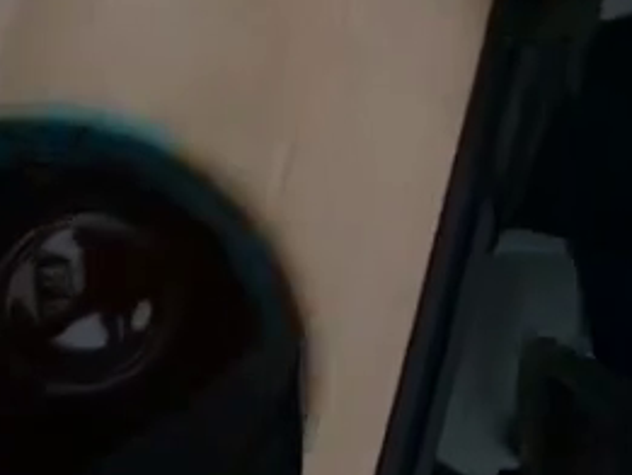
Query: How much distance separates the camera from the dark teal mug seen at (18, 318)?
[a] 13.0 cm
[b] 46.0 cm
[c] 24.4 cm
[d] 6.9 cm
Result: c
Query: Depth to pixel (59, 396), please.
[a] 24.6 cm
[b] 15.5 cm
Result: a
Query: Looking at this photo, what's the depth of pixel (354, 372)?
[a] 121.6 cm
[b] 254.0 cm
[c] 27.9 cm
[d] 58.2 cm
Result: c
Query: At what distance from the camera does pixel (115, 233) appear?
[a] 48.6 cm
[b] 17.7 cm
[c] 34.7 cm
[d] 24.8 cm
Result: d
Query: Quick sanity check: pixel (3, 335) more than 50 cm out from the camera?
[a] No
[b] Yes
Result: a
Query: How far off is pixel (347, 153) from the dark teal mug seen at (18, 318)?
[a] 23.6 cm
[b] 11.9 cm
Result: b
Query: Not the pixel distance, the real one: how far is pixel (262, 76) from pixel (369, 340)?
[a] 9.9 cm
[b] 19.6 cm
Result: a
